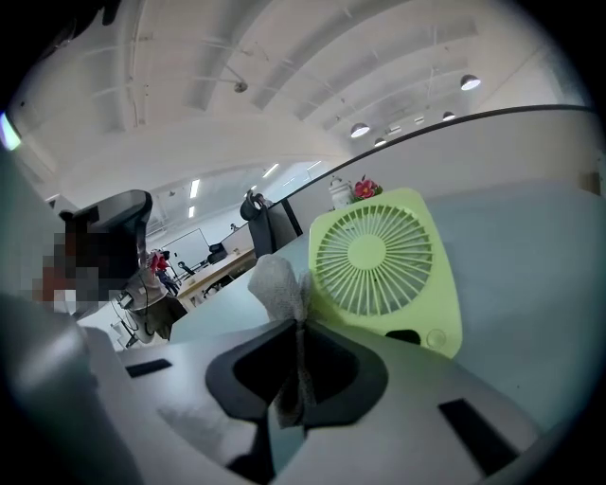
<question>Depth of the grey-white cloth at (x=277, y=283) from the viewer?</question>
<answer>approximately 12.0 cm</answer>
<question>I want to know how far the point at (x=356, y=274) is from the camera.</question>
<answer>approximately 12.5 cm</answer>
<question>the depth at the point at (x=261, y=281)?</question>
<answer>approximately 12.5 cm</answer>
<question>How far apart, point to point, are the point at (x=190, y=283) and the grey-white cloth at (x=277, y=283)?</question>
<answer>approximately 131.1 cm</answer>
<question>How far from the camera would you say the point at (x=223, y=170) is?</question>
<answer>approximately 223.2 cm</answer>
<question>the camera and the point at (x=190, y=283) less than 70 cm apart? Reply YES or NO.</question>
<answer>NO</answer>
